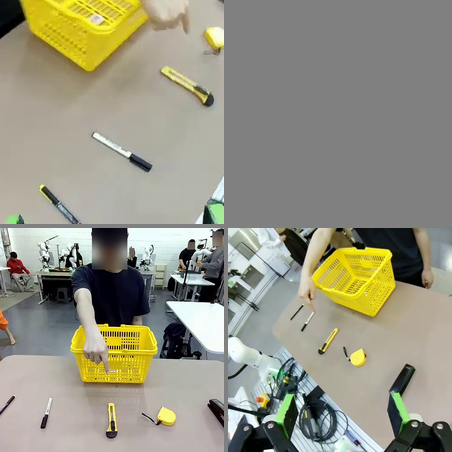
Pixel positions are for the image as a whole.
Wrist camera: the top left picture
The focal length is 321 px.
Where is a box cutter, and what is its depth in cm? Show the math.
Position in the image: (188, 86)
Opposite edges: (164, 67), (212, 103)
Apparent size = √((212 - 164)² + (103 - 67)²) = 60 px
Real size ≈ 14.3 cm
Distance = focal length × real size / apparent size = 321 × 14.3 / 60 = 76.5 cm
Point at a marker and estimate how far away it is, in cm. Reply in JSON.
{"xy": [121, 151], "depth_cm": 63.8}
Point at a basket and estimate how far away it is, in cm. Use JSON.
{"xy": [81, 3], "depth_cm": 80.6}
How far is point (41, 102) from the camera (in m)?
0.670
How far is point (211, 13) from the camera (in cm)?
87.0
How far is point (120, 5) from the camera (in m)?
0.821
